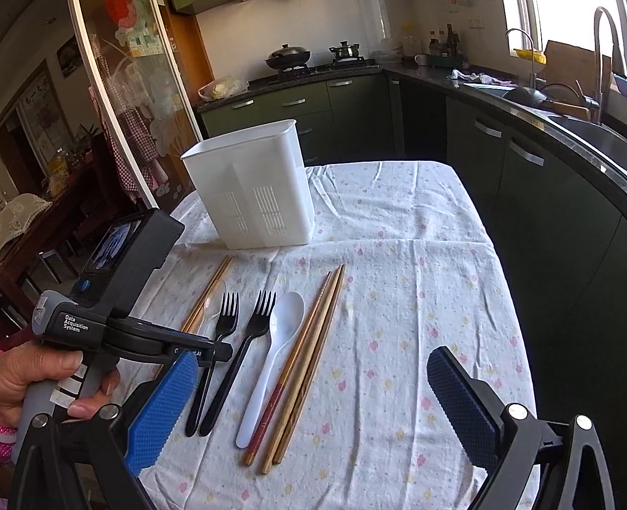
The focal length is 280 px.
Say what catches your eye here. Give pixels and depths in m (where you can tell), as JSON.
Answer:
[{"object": "glass sliding door", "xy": [128, 87]}, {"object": "sink", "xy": [624, 155]}, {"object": "forks", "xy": [224, 321], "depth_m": 0.307}]

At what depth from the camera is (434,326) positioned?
252 mm

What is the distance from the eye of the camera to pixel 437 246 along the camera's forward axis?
1.071ft

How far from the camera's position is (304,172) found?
1.151ft

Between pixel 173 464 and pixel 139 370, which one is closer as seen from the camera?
pixel 173 464

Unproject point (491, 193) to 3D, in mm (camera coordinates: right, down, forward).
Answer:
(542, -197, 726)

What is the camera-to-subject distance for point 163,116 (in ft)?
4.274

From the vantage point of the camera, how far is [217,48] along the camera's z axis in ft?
5.895

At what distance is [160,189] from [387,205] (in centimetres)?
124.8

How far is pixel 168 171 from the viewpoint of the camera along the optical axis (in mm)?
1350

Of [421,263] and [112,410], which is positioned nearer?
[112,410]

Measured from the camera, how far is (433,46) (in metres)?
1.382

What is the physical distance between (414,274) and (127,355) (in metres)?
0.288

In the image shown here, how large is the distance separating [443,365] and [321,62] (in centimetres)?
244.0

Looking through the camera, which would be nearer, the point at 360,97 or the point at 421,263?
the point at 421,263

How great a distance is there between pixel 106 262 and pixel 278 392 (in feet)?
0.587

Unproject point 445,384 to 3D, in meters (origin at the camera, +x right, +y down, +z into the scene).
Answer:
(0.049, 0.047, 0.089)

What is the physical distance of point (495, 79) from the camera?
0.843 metres
